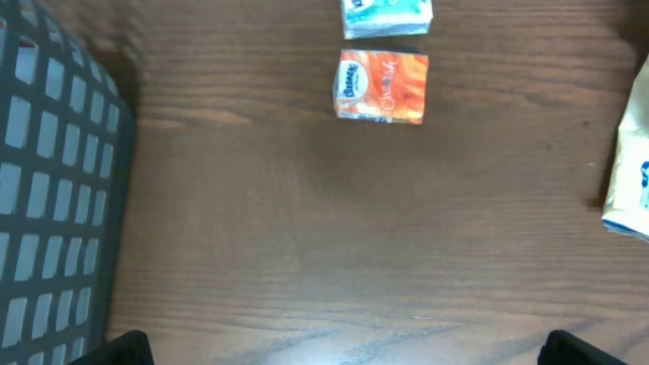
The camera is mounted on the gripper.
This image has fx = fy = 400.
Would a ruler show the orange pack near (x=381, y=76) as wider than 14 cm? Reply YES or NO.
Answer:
NO
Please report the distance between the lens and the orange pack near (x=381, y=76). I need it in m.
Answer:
about 0.328 m
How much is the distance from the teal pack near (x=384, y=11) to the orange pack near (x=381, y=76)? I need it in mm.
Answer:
about 56 mm
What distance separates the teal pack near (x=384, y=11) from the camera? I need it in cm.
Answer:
about 33.3 cm
